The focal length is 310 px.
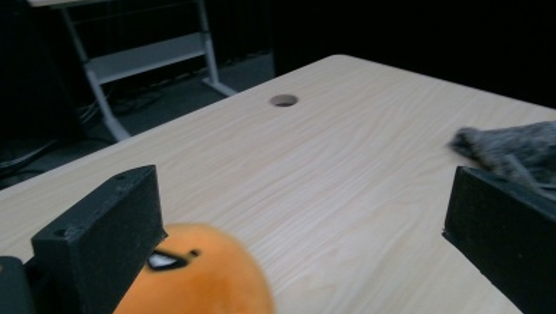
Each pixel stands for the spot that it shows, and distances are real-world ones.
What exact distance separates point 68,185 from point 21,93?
1.406 meters

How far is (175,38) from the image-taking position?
1.896m

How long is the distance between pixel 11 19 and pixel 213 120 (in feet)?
4.259

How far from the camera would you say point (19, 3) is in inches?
46.29

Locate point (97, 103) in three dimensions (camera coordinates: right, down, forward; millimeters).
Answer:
(-1082, -321, 1804)

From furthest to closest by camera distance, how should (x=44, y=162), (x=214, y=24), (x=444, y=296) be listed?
(x=214, y=24) → (x=44, y=162) → (x=444, y=296)

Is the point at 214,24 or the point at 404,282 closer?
the point at 404,282

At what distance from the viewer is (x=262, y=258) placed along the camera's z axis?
0.279 meters

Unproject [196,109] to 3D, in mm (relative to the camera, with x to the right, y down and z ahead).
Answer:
(-512, -300, 1902)

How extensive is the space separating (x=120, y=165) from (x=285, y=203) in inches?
9.17

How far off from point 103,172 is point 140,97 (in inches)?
74.13

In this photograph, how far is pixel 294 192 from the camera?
34.6cm

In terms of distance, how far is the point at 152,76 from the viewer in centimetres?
213.0

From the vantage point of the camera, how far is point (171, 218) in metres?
0.324

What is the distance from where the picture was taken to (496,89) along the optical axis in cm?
77.5

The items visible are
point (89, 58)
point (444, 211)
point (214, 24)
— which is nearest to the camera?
point (444, 211)

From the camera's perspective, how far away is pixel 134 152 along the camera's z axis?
1.396 ft

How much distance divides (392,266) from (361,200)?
0.266ft

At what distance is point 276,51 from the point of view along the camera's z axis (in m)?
1.582

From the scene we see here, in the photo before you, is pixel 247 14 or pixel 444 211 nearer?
pixel 444 211

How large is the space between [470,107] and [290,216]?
0.355 metres

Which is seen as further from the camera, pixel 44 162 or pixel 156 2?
pixel 156 2

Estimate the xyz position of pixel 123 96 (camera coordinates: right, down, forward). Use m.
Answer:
(-1.043, -0.408, 2.027)
